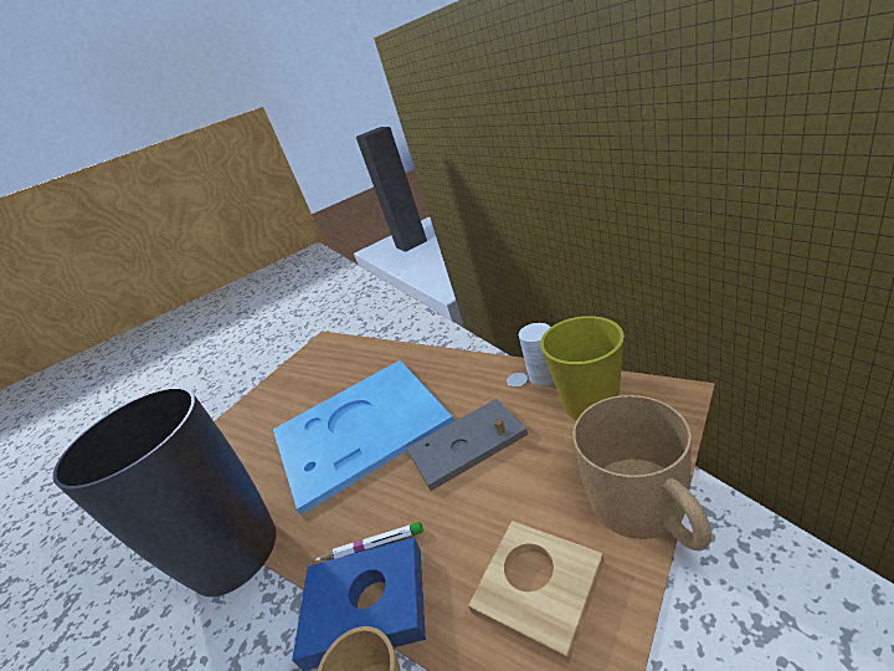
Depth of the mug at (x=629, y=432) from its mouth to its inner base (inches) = 2.6
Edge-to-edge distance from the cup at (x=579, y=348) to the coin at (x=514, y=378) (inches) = 2.0
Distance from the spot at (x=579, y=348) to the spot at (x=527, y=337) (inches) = 2.1
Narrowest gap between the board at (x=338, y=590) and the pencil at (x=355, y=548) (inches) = 0.4
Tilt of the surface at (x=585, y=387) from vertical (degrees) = 8
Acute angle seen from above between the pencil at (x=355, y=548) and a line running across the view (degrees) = 8
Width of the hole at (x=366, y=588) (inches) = 1.1
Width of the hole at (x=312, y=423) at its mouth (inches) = 0.8
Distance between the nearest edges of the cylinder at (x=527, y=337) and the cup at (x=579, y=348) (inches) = 0.7
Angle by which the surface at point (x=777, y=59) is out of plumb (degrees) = 0
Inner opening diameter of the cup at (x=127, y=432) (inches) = 3.7
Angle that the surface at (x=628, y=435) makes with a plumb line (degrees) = 3
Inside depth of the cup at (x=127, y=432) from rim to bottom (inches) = 6.0
